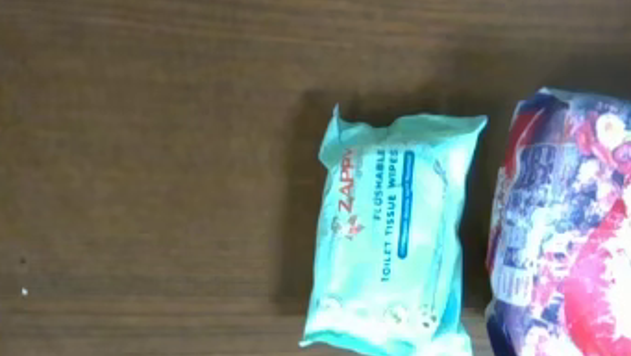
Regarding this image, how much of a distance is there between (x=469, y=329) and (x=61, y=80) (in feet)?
0.829

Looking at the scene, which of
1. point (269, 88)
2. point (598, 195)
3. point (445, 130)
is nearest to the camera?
point (598, 195)

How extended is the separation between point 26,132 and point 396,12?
0.673ft

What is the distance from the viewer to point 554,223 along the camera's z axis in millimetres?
270

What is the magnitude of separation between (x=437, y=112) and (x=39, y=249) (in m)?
0.222

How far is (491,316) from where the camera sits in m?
0.289

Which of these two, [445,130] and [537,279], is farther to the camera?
[445,130]

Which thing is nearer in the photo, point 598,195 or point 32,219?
point 598,195

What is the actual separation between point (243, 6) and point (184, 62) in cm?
4.3

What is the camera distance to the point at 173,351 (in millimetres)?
309

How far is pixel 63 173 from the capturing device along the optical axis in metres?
0.308

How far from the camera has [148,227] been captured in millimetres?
311

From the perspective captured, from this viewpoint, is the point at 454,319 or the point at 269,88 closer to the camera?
the point at 454,319

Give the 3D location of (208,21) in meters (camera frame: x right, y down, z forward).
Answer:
(-0.057, -0.082, 0.317)

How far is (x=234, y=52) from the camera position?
1.044ft

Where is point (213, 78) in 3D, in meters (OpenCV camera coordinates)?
(-0.054, -0.052, 0.317)

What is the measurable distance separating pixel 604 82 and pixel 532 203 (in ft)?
0.334

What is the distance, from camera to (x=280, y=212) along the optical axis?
0.317m

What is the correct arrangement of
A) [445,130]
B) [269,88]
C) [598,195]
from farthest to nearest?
1. [269,88]
2. [445,130]
3. [598,195]

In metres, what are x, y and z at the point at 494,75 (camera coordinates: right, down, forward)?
(0.094, -0.054, 0.329)

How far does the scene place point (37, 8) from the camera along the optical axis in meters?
0.310

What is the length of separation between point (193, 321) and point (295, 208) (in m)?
0.080

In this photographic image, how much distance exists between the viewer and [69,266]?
306 mm
